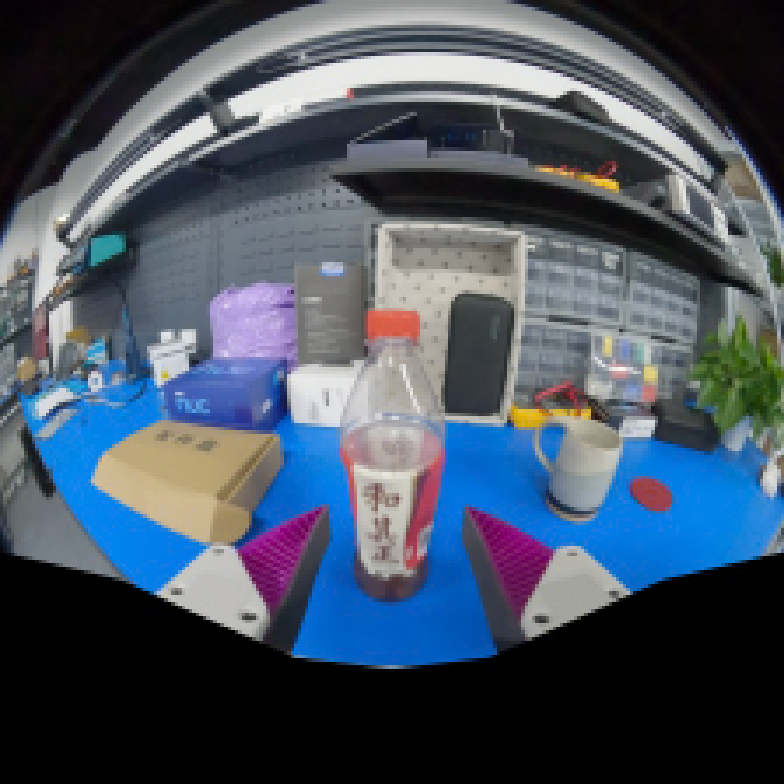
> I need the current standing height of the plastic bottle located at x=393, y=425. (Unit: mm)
225 millimetres
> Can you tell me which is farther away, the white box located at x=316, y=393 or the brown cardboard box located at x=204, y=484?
the white box
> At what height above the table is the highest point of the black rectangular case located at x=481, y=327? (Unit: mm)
220 millimetres
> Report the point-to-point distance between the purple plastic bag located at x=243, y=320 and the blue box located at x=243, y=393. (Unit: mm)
229 millimetres
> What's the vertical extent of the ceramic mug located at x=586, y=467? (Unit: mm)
103 millimetres
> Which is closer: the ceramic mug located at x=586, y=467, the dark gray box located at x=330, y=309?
the ceramic mug
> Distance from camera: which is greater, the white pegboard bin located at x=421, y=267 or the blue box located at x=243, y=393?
the white pegboard bin
